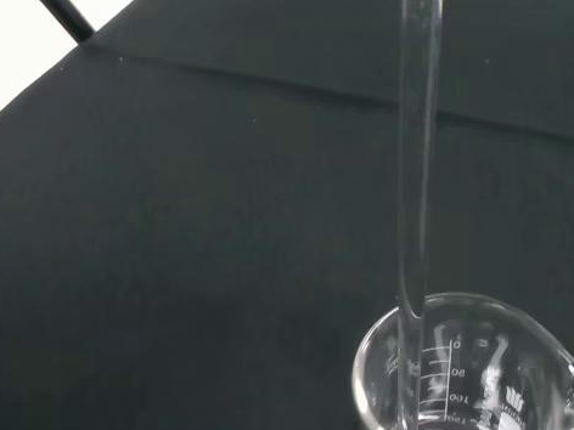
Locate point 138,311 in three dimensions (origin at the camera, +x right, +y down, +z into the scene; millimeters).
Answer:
(-76, 50, 387)

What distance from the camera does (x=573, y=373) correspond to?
0.226 m

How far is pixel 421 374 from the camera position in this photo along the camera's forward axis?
270 millimetres

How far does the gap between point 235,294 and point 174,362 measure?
0.049 m

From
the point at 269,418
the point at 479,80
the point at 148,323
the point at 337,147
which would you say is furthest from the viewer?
the point at 479,80

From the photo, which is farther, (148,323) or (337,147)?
(337,147)

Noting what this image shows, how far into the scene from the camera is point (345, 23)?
1.894 feet

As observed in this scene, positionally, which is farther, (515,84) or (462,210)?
(515,84)

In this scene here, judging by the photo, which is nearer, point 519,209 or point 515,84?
point 519,209

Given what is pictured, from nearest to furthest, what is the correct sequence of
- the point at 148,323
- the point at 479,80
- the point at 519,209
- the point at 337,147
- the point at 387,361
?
the point at 387,361
the point at 148,323
the point at 519,209
the point at 337,147
the point at 479,80

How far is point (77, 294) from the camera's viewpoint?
1.310 ft

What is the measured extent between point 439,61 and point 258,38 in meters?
0.141

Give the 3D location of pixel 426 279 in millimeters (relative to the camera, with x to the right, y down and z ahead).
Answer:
(71, 33, 376)

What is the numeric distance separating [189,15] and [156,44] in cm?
4.7

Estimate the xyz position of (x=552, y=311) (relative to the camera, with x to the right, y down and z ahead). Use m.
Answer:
(0.130, 0.047, 0.360)

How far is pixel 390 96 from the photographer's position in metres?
0.502

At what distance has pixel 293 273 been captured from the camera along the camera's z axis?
0.395 metres

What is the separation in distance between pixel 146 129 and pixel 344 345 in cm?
22.3

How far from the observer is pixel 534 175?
43.2cm

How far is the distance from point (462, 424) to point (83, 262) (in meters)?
0.226

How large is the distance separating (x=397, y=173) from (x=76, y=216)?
0.192m

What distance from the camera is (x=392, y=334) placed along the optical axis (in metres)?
0.249

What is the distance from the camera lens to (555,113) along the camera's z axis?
1.550 ft
